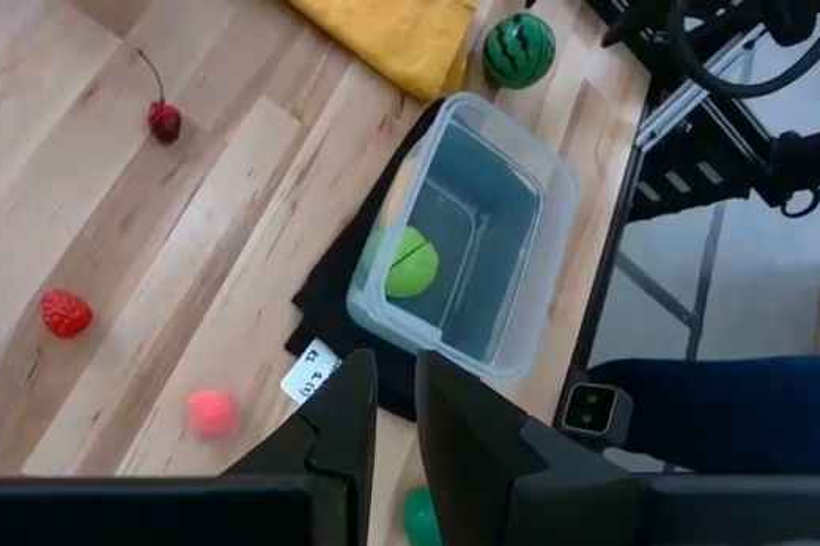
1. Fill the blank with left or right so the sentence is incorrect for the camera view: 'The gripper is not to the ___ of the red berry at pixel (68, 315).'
right
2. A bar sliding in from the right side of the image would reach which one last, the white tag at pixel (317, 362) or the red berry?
the red berry
